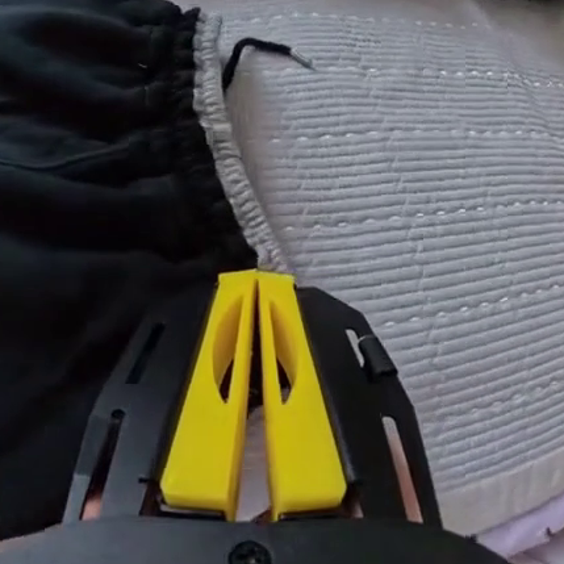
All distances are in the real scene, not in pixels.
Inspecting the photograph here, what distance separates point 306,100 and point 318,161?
6.1 centimetres

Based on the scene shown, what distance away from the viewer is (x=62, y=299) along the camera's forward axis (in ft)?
0.701

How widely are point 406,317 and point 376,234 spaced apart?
0.212ft

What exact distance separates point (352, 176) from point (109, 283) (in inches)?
7.63

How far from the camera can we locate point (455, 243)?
27.2 centimetres

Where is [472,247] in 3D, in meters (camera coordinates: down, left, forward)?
(-0.027, -0.153, 0.273)

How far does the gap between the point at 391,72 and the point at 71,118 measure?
285 mm

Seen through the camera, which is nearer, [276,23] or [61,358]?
[61,358]

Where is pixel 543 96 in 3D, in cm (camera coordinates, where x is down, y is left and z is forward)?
(-20.4, -29.8, 32.4)

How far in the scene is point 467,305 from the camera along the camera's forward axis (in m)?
0.262

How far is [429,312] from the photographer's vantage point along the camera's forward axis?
0.258 meters

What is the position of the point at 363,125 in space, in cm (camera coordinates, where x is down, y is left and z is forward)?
(-13.1, -7.0, 29.0)

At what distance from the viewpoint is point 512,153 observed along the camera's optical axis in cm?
29.8

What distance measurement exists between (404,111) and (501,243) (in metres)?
0.142

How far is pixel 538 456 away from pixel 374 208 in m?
0.247

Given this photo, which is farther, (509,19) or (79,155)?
(509,19)

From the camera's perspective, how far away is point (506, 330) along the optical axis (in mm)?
260

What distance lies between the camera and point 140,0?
244 millimetres

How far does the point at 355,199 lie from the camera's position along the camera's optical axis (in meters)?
0.274

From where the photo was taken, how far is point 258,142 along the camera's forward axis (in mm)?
279
